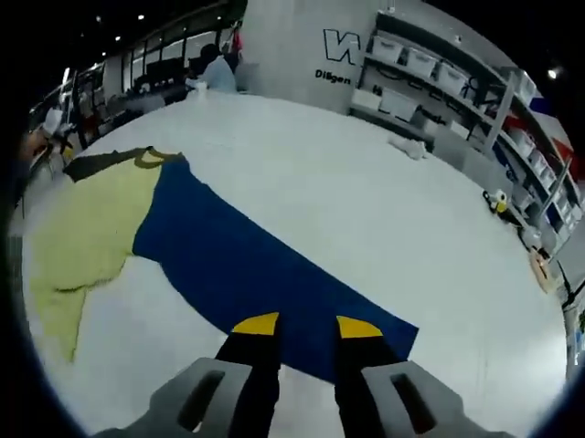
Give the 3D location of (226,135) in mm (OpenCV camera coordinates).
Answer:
(-180, -218, 389)

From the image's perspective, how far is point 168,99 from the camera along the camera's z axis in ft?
4.47

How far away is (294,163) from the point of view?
340 mm

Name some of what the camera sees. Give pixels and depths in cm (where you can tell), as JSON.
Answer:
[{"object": "seated person", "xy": [218, 68]}, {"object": "dark collar", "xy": [146, 158], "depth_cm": 28.1}, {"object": "big white desk", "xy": [366, 228], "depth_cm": 25.5}]

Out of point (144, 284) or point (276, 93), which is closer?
point (144, 284)

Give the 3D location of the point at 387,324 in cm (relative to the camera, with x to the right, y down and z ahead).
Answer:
(8.4, 9.6, 16.4)

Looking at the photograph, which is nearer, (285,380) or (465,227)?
(285,380)

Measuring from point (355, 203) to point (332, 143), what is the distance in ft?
0.78

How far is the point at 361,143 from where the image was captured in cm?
50.5

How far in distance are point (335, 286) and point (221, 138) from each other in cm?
39.2

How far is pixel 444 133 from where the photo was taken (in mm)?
1290

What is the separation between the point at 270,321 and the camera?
3.90 inches

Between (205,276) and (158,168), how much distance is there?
0.803 ft

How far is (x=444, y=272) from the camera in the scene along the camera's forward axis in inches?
8.85

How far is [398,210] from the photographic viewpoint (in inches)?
11.95

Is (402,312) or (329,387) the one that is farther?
(402,312)

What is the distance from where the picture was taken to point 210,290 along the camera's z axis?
0.16 metres

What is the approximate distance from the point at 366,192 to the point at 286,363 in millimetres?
284
